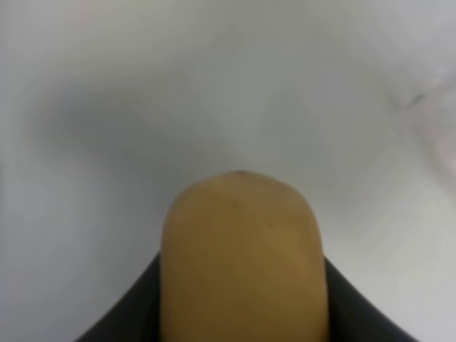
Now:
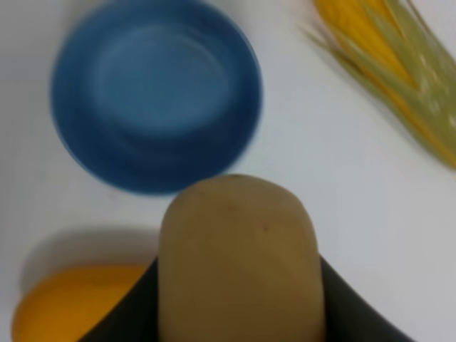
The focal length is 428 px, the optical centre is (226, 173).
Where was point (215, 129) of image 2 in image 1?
out of view
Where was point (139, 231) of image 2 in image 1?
out of view
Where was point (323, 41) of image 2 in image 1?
out of view
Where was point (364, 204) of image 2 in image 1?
out of view
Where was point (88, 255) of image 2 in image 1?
out of view
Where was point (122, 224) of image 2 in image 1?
out of view
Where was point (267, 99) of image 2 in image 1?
out of view
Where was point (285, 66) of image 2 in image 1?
out of view
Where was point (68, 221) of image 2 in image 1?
out of view
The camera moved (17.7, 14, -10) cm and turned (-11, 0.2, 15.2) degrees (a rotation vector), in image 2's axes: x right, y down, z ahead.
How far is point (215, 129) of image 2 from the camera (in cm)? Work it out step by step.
Same point in image 1: out of view, so can't triangulate
Estimated depth: about 28.0 cm
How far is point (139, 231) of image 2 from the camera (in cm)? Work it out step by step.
Same point in image 1: out of view, so can't triangulate
Estimated depth: about 30.1 cm
